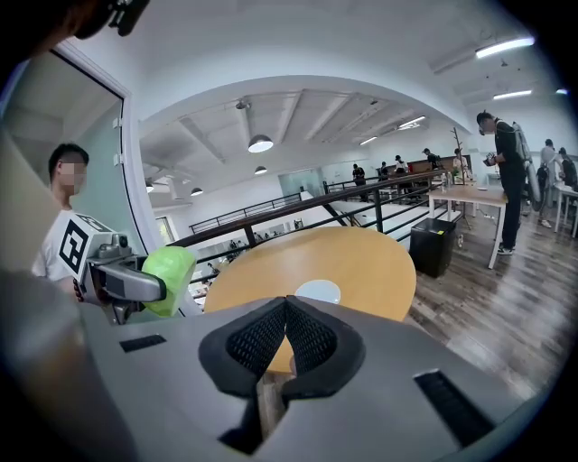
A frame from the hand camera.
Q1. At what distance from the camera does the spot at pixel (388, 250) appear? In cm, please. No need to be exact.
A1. It's about 54 cm away.

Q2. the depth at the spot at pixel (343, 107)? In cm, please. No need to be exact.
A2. I'd say 366 cm.

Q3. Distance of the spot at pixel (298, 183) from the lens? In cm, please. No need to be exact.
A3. 698 cm or so.

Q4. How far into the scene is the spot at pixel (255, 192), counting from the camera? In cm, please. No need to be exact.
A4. Approximately 664 cm.

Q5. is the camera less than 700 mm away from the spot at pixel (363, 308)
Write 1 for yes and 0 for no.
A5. 1

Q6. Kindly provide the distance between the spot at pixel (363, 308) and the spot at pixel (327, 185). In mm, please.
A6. It comes to 7505 mm.

